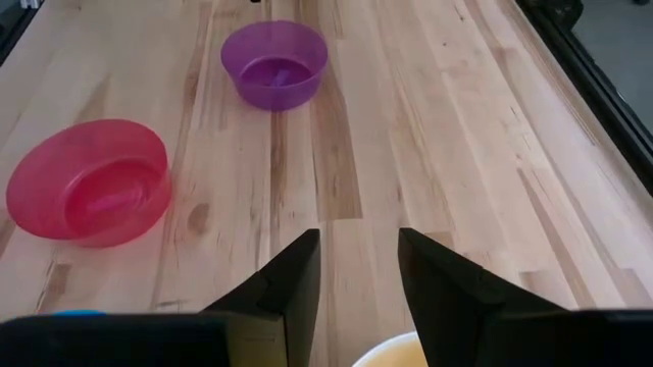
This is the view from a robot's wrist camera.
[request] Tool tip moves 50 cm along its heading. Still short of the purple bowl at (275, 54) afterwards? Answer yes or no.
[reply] No
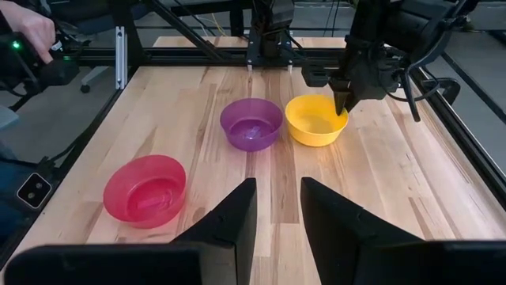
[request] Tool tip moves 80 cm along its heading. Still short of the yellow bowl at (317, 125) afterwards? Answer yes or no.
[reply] No
